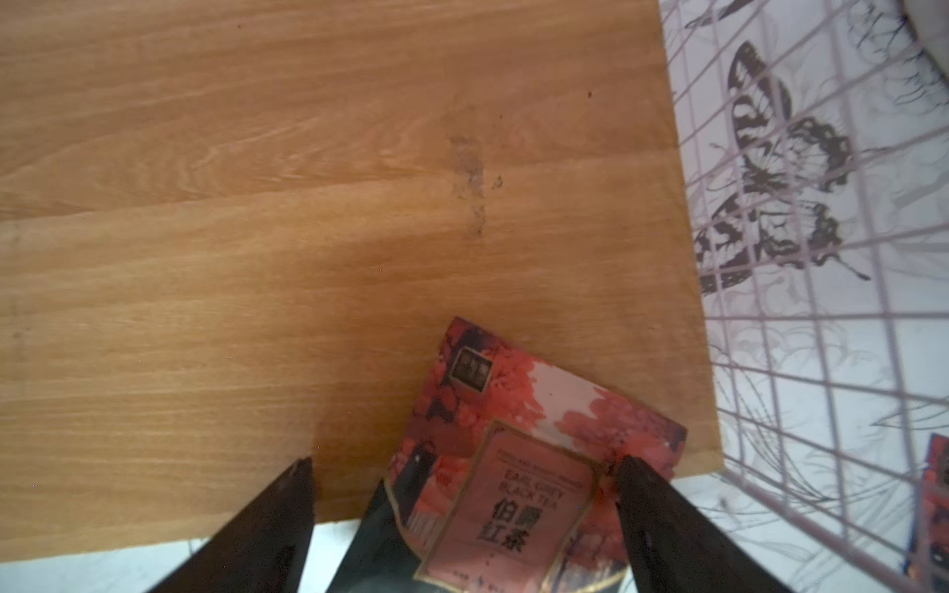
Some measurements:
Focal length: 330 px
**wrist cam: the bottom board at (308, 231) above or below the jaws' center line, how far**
Offset is 5.8 cm up.

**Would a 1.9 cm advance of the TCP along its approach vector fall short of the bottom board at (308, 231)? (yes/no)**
yes

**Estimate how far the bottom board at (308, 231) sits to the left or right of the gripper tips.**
Close to 4.8 cm to the left.

